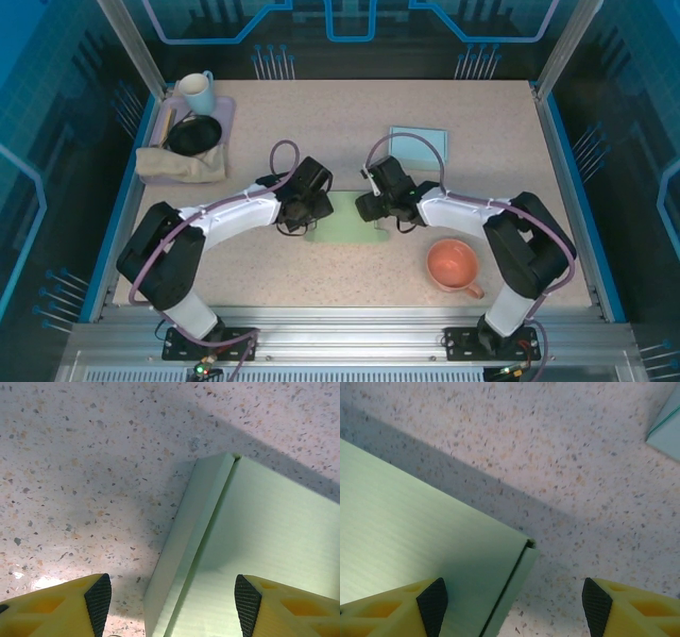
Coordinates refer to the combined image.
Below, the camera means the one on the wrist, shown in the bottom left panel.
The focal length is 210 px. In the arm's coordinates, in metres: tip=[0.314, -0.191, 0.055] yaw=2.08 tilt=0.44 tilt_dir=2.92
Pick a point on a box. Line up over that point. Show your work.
Box: at (260, 552)
Where the gripper would land: (167, 577)
Gap right in the image ≈ 0.047 m
Gap up in the image ≈ 0.010 m
Image right, in the arm's axes = (cos(yaw), sin(yaw)) = (cos(2.08), sin(2.08)) = (-0.487, 0.873)
Image up, in the arm's axes = (-sin(yaw), cos(yaw)) = (-0.873, -0.487)
Move = gap right · image right + gap up · image up = 0.047 · (-0.487, 0.873) + 0.010 · (-0.873, -0.487) = (-0.032, 0.036) m
Target = tip + move = (0.314, -0.191) + (-0.032, 0.036) = (0.282, -0.155) m
Length of the move = √((-0.032)² + 0.036²) = 0.048 m
Already lined up (within 0.02 m)? 0.048 ≥ 0.02, so no
